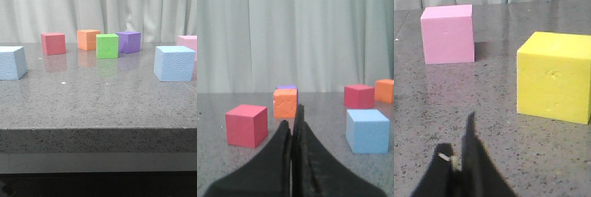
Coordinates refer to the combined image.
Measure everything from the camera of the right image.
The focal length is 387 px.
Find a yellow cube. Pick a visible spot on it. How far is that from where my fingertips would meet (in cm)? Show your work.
Where the fingertips would meet: at (462, 171), depth ≈ 11.7 cm
Yellow cube: at (560, 77), depth ≈ 32.3 cm
Ahead = object depth − fingertip depth = 32.3 − 11.7 = 20.6 cm
Right of the fingertips ≈ 8.6 cm
Down from the fingertips ≈ -2.1 cm
Distance = √(ahead² + right² + down²) = √(20.6² + 8.6² + (-2.1)²) = 22.4 cm
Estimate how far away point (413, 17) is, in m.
0.713
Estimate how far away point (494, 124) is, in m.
0.338
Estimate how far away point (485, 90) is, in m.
0.404
